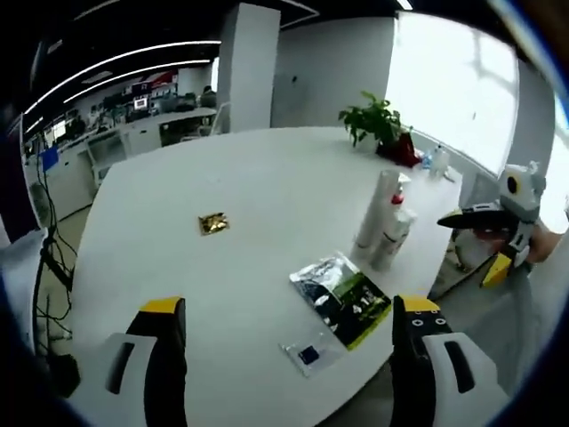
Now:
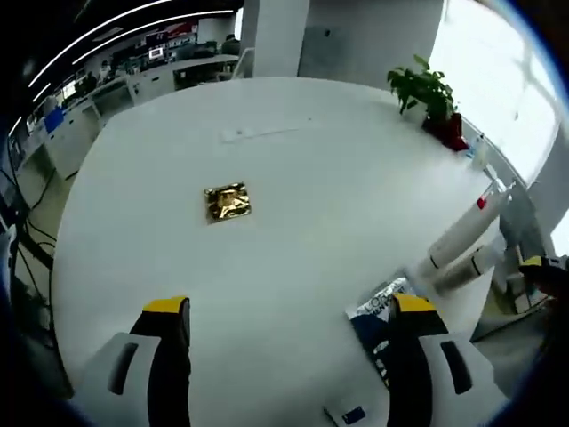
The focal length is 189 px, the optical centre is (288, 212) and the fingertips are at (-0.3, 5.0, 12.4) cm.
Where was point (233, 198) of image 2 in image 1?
[217, 221]
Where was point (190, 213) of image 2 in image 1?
[186, 232]
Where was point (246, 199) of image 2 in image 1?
[225, 221]
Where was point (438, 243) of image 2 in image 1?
[359, 231]
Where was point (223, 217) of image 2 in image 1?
[211, 232]
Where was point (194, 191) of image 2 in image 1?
[188, 217]
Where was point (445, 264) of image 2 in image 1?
[370, 244]
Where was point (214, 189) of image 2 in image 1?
[205, 216]
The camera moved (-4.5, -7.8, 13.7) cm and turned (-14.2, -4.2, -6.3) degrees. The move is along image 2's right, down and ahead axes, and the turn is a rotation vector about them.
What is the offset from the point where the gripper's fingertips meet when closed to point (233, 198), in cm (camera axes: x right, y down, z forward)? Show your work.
In image 1: (217, 221)
Lens distortion: small
With the camera's turn undone = (217, 221) rotated by (14.2, 4.2, 6.3) degrees = (233, 167)
Disparity in y = 167 - 198 = -31 px
Pixels from centre = 167 - 212 = -45 px
Depth = (focal length * move down - pixels from centre * move ahead) / disparity = (189 * (-7.8) - (-45) * 13.7) / (-31) = (-1474.2 - (-616.5)) / (-31) = -857.7 / (-31) = 27.7 cm
Right of the camera ≈ -8.4 cm
Down from the camera ≈ -2.2 cm
Offset = (right, down, depth) - fingertips = (-8.4, -2.2, 27.7) - (-0.3, 5.0, 12.4) = (-8.1, -7.2, 15.3) cm
If I closed now, would that point be between the fingertips? no
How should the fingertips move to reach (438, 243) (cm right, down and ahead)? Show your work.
In image 1: (359, 231)
Lens distortion: too large to triangulate
Depth ≈ 19.4 cm
Right of the camera ≈ 20.5 cm
Down from the camera ≈ 4.1 cm
Offset = (right, down, depth) - fingertips = (20.5, 4.1, 19.4) - (-0.3, 5.0, 12.4) = (20.8, -0.9, 7.0) cm
If I closed now, would that point be between the fingertips? no
